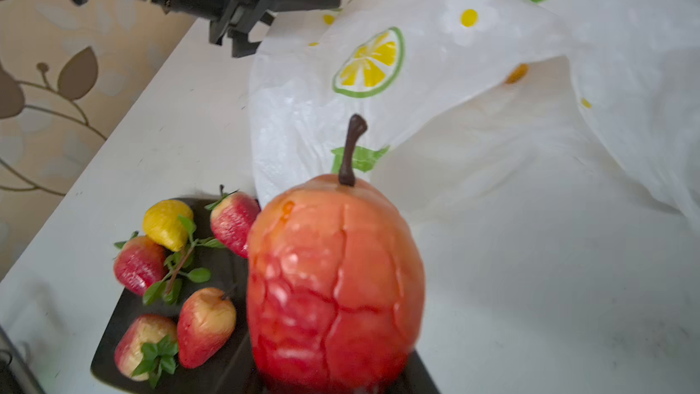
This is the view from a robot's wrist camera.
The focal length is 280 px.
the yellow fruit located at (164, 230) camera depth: 33.8 cm.
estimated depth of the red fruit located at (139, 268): 32.7 cm.
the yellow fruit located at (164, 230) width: 5.2 cm.
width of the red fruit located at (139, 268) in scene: 5.8 cm.
